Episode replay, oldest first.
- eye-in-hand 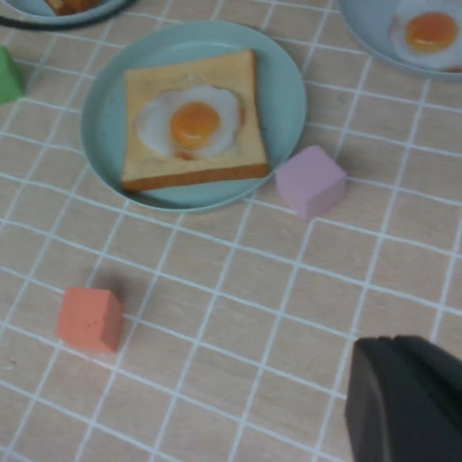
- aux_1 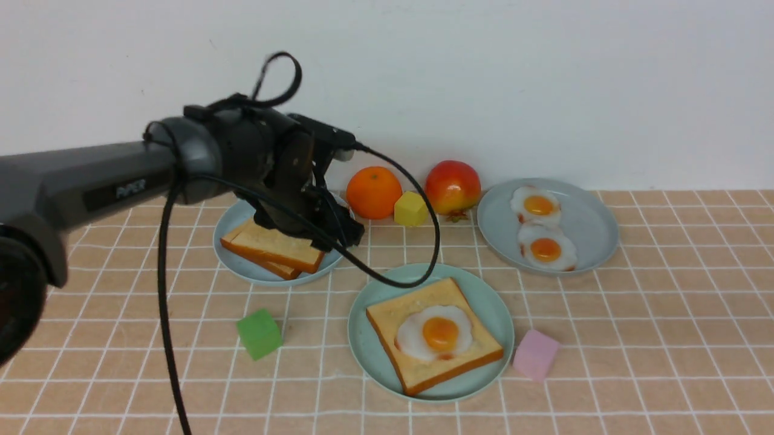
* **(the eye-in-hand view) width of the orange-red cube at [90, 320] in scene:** 4.8 cm
